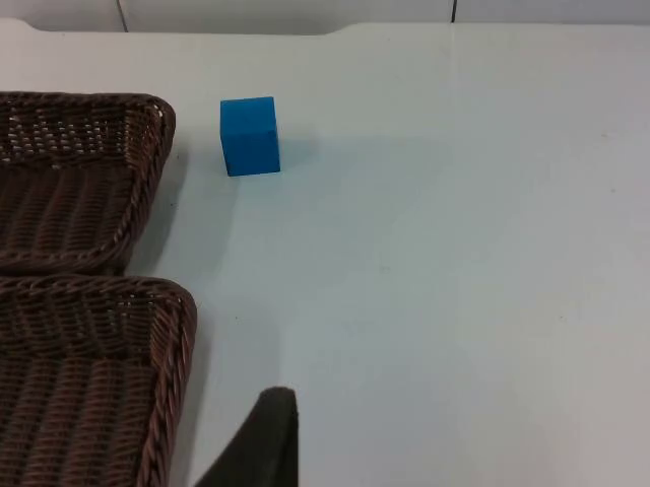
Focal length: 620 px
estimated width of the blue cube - 0.050 metres.
